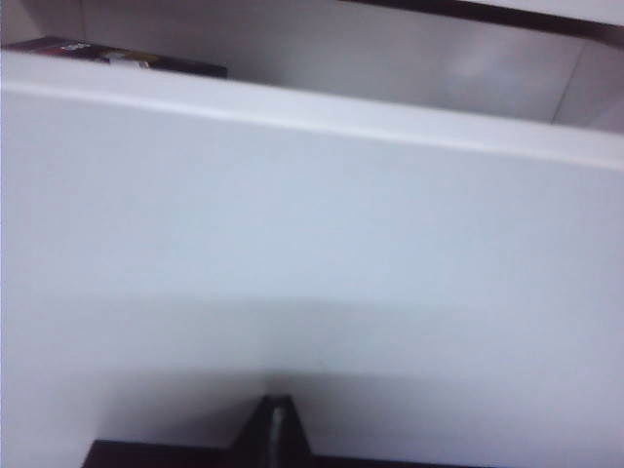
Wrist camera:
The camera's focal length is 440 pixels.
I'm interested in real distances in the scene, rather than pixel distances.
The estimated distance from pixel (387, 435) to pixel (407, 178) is 68 mm.
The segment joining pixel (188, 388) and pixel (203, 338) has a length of 16 mm.
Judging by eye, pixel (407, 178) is 68 mm from the camera.
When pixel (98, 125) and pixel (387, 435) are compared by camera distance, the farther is pixel (387, 435).
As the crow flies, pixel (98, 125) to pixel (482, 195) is 58 mm.
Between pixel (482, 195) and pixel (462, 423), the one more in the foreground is pixel (482, 195).
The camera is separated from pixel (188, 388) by 94 mm.
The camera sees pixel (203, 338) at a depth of 86 mm.
